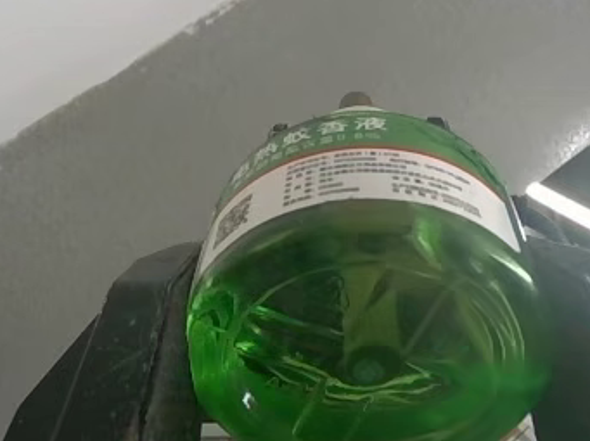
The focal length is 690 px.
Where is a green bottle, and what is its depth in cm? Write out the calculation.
Location: (365, 327)
Edge pixels: (189, 339), (524, 255)
Apparent size = √((524 - 189)² + (339 - 255)²) = 345 px
Real size ≈ 3.8 cm
Distance = focal length × real size / apparent size = 690 × 3.8 / 345 = 7.6 cm
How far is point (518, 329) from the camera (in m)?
0.074
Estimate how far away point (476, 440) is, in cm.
8.0
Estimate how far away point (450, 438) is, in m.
0.080
